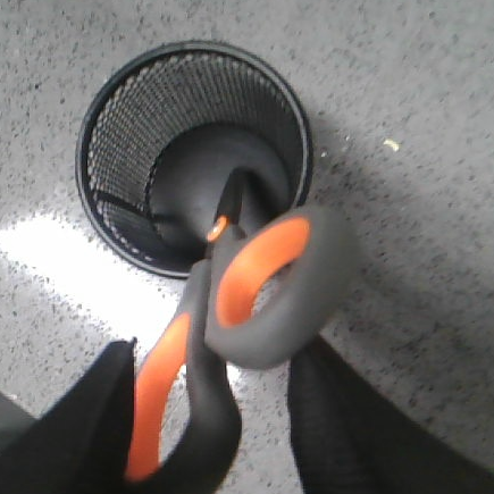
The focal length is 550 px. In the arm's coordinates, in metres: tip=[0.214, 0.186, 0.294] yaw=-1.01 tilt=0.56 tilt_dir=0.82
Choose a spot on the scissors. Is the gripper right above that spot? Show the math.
Scissors: pixel (217, 328)
Going straight down, the gripper lands at: (218, 377)
Error right in the picture ≈ 0.003 m
Error up in the picture ≈ 0.010 m
Picture right, in the arm's axes = (cos(yaw), sin(yaw)) = (cos(-1.01), sin(-1.01)) = (0.532, -0.847)
Picture up, in the arm's axes = (-sin(yaw), cos(yaw)) = (0.847, 0.532)
Move = error right * picture right + error up * picture up = 0.003 * (0.532, -0.847) + 0.010 * (0.847, 0.532) = (0.010, 0.003) m
Target = tip + move = (0.214, 0.186) + (0.010, 0.003) = (0.224, 0.189) m
Distance to move = sqrt(0.010^2 + 0.003^2) = 0.010 m
Lined up (within 0.02 m)? 0.010 < 0.02, so yes
